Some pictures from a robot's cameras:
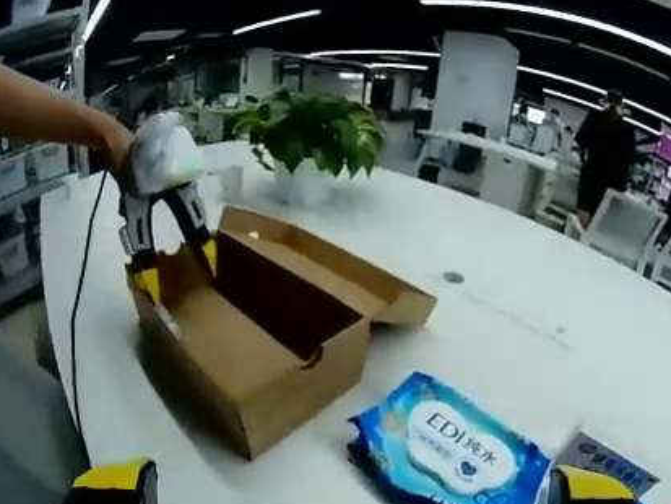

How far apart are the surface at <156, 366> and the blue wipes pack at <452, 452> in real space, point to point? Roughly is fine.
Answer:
13 in
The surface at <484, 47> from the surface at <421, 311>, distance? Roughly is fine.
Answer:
234 in
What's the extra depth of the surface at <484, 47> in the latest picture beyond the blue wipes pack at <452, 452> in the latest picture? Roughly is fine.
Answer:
172 in
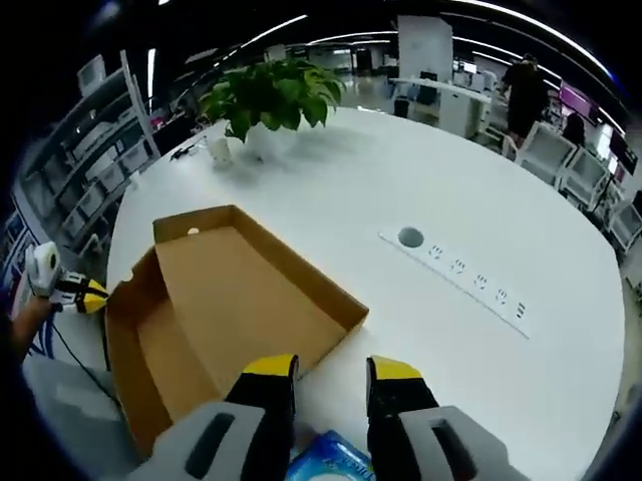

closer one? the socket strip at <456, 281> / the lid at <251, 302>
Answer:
The lid
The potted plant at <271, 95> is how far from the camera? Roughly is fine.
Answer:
14 in
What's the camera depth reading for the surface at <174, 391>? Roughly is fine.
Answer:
8 in
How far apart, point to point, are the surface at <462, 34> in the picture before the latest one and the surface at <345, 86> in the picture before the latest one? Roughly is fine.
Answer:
89 in
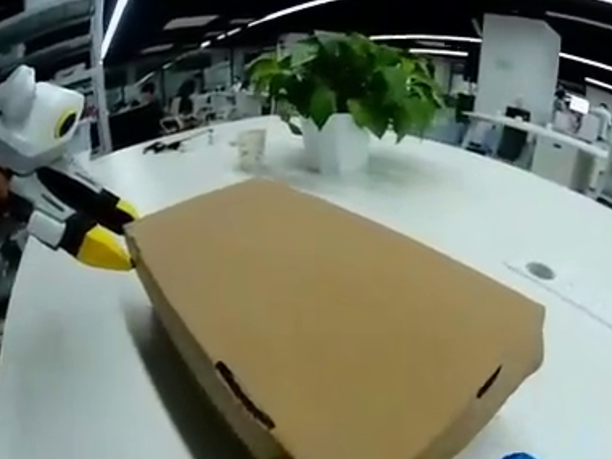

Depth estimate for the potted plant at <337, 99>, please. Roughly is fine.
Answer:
23 in
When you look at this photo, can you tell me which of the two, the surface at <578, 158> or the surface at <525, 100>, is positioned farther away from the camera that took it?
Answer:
The surface at <525, 100>
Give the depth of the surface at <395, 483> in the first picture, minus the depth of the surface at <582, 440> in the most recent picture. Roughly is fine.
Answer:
3 in
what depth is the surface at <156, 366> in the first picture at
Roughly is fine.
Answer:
14 in
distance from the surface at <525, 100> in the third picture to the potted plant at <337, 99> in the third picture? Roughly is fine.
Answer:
206 in
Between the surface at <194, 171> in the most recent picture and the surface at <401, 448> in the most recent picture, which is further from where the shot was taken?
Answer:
The surface at <194, 171> in the most recent picture
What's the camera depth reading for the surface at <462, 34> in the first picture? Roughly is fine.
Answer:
183 in
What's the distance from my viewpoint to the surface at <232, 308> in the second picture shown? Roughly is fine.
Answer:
8 in
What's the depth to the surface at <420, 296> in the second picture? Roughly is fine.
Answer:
10 in
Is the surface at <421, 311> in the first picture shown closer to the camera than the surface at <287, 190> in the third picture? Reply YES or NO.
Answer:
NO
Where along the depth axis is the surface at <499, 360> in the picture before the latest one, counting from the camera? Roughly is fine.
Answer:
7 in
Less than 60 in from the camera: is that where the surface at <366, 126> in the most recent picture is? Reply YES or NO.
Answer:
YES
